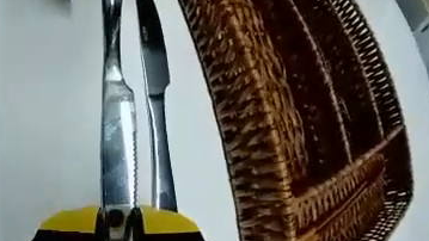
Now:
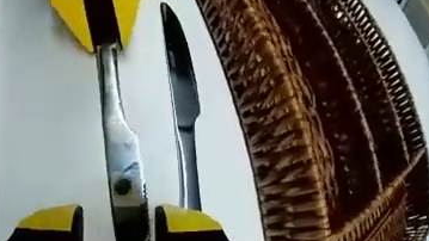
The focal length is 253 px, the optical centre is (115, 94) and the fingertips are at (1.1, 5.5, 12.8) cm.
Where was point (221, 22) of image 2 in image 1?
out of view
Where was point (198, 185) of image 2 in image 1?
[168, 149]
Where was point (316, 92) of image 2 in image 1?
[286, 64]
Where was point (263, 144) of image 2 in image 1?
[229, 111]
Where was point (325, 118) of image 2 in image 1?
[296, 89]
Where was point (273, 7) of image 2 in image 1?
out of view
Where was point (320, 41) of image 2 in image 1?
[291, 16]
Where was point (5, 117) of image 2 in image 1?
out of view
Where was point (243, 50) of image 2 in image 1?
[210, 24]
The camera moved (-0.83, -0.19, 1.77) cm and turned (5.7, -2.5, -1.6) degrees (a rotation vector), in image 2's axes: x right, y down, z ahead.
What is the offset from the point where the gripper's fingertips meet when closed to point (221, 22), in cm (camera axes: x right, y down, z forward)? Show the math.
In image 1: out of view, so can't triangulate
Depth ≈ 17.5 cm
Right of the camera ≈ 8.1 cm
Down from the camera ≈ -5.5 cm
Offset = (right, down, depth) - fingertips = (8.1, -5.5, 17.5) - (1.1, 5.5, 12.8) = (7.0, -11.0, 4.7) cm
Would closing now pinch that exact spot? no
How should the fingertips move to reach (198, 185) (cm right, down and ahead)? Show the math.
In image 1: (168, 149)
Lens distortion: too large to triangulate
Depth ≈ 13.8 cm
Right of the camera ≈ 5.0 cm
Down from the camera ≈ 5.5 cm
Offset = (right, down, depth) - fingertips = (5.0, 5.5, 13.8) - (1.1, 5.5, 12.8) = (3.9, 0.0, 1.0) cm
Would closing now pinch that exact spot? maybe
